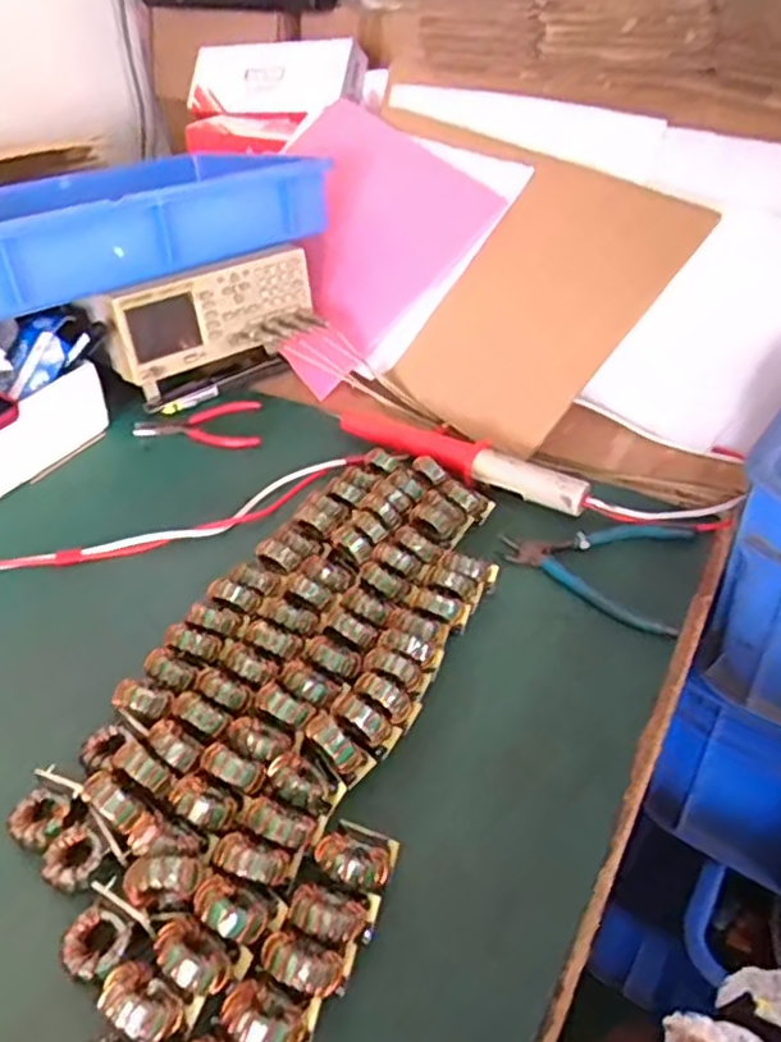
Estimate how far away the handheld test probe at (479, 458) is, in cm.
69.6
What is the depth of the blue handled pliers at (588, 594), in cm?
59.6
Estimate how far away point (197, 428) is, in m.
0.753
